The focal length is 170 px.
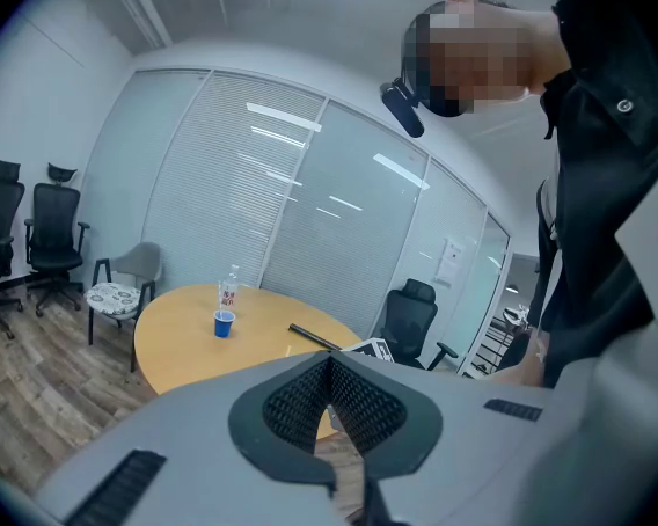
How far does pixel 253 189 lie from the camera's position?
3.873ft

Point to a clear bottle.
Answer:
[231, 290]

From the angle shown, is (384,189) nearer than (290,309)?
No

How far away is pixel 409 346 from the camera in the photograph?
146.6 centimetres

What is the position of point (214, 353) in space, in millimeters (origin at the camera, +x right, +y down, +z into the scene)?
(-349, 279, 443)

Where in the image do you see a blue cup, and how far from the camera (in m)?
(223,324), 0.519 m

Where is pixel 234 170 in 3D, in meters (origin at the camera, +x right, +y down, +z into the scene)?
(-0.704, -0.693, 1.127)

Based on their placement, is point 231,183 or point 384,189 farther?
point 384,189

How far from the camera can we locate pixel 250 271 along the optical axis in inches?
49.83

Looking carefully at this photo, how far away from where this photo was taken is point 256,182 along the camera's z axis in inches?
46.34

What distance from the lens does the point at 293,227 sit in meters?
1.29

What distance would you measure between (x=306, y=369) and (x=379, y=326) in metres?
1.68

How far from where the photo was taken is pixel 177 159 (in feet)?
3.27

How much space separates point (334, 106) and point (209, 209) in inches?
52.31

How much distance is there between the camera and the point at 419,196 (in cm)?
149.0

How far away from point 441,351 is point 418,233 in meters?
1.07

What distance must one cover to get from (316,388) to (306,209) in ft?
4.26

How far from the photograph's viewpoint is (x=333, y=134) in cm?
123.7

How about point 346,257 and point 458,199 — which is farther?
point 458,199
